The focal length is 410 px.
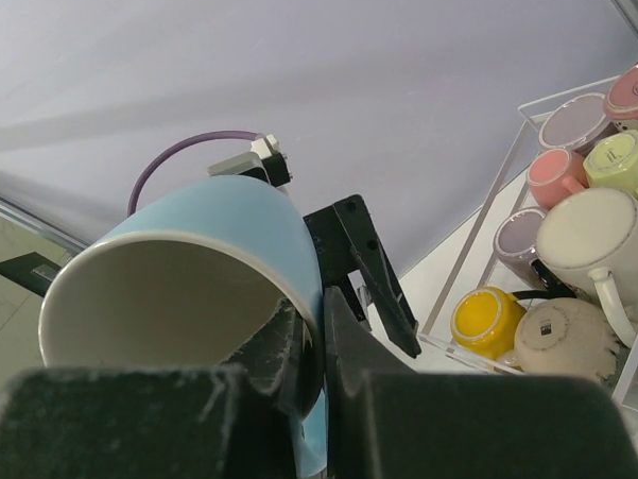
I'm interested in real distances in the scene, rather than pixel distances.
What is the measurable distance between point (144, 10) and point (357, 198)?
607 millimetres

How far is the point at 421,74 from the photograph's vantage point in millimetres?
749

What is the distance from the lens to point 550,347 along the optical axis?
1.292 feet

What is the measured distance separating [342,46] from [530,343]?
1.848 ft

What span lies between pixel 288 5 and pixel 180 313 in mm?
657

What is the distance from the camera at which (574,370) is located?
37.9 centimetres

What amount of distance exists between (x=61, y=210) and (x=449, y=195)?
0.830 meters

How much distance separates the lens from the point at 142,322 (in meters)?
0.156

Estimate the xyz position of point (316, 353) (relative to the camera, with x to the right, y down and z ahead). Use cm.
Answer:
(-0.1, 3.2, 11.5)

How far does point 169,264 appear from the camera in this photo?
0.171 meters

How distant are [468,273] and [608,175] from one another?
33.7 cm

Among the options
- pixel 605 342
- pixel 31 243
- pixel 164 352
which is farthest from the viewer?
pixel 31 243

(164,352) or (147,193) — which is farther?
(147,193)

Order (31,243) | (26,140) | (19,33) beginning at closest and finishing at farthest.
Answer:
(19,33)
(26,140)
(31,243)

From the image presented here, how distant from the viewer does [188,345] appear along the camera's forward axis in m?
0.168

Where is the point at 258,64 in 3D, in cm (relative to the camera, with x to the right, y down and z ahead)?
(-10.7, -30.9, 72.9)

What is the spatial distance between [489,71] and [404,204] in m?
0.299

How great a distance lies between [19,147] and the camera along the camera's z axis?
79.4 cm

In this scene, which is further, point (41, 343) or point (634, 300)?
point (634, 300)

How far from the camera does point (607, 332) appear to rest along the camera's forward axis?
383 millimetres

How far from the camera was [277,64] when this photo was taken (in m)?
0.730

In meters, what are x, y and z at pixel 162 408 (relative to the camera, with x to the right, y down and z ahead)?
(-0.012, 0.013, 0.032)

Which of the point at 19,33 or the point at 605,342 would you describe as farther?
the point at 19,33
